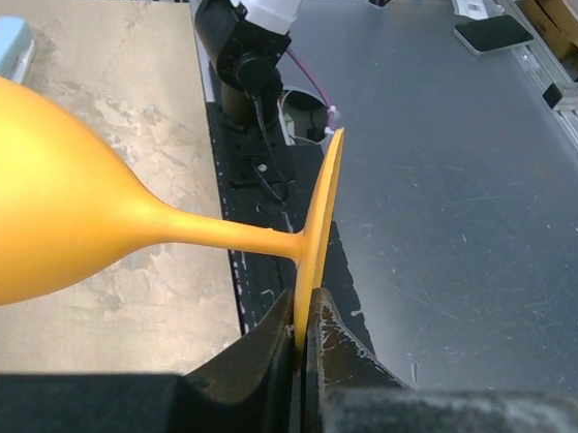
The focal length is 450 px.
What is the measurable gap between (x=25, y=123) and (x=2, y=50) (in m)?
0.432

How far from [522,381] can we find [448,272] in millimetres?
126

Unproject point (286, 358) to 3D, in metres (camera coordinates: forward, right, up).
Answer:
(0.090, 0.000, -0.029)

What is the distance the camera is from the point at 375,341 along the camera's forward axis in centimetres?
40.3

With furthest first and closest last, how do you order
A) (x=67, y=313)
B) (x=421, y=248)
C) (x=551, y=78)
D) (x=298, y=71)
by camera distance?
1. (x=551, y=78)
2. (x=298, y=71)
3. (x=421, y=248)
4. (x=67, y=313)

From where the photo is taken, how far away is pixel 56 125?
0.138m

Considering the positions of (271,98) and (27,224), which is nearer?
(27,224)

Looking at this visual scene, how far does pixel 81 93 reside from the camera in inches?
20.70

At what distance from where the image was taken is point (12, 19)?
0.516m

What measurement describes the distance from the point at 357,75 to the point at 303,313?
543 mm

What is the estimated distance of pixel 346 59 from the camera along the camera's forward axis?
2.052 feet

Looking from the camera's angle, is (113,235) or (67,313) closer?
(113,235)

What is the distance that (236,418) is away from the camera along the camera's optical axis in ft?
0.148

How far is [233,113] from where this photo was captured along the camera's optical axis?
49.4 centimetres

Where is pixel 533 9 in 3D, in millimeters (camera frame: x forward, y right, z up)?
(2305, 1331, 1129)

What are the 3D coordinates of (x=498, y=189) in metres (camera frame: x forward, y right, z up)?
(0.532, 0.262, 0.034)

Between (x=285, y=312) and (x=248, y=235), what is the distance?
0.092 ft

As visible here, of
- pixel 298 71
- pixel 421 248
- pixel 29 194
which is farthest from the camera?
pixel 298 71

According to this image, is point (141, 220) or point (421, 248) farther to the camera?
point (421, 248)

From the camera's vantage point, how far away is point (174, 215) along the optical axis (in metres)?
0.141

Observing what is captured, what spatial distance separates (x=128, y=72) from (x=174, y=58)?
0.061 metres

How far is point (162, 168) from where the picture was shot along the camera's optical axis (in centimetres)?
48.5

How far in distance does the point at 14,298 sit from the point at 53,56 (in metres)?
0.502
